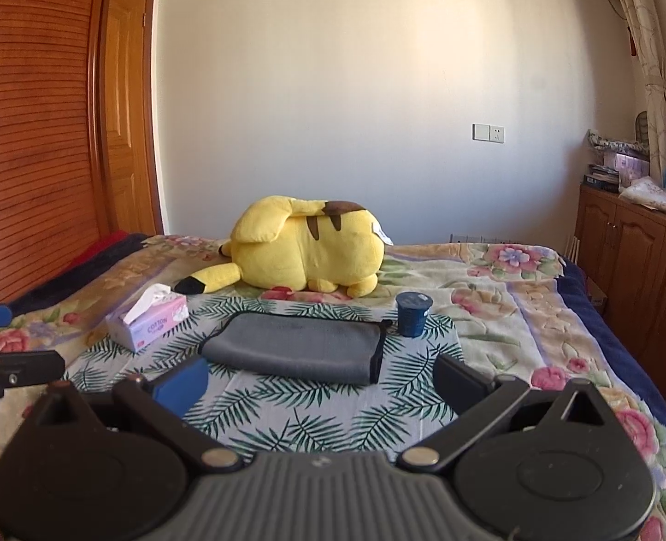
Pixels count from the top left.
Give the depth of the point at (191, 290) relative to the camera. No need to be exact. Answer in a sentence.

The z-distance from the camera to the point at (191, 290) is 0.76 m.

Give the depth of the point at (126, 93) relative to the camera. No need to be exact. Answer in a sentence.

The z-distance from the camera to the point at (126, 93) is 1.50 m.

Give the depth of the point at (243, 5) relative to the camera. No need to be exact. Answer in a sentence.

The z-distance from the camera to the point at (243, 5) is 1.45 m.

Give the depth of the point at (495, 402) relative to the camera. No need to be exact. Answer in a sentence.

The z-distance from the camera to the point at (495, 402) is 0.07 m.

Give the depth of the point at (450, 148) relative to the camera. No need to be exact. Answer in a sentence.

The z-distance from the camera to the point at (450, 148) is 1.60 m.

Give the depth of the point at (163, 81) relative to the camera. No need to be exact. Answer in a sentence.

The z-distance from the camera to the point at (163, 81) is 1.69 m.

